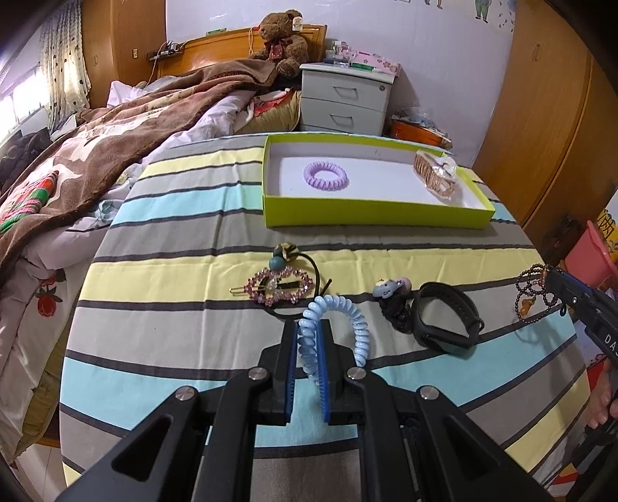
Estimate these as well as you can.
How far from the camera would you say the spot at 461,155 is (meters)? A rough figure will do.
1.14

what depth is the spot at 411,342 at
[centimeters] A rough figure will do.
16

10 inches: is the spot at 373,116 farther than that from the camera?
Yes.

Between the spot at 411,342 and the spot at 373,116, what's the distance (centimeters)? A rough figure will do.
100

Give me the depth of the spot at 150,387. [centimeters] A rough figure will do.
12

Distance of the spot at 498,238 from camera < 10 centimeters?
No.

